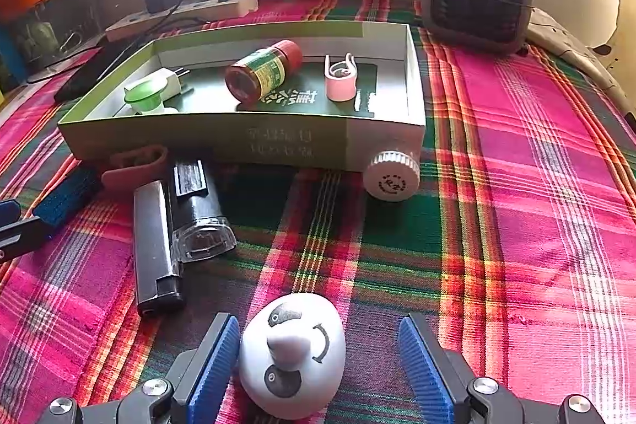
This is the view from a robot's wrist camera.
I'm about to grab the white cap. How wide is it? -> 1.0 in.
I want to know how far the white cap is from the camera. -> 6.0 in.
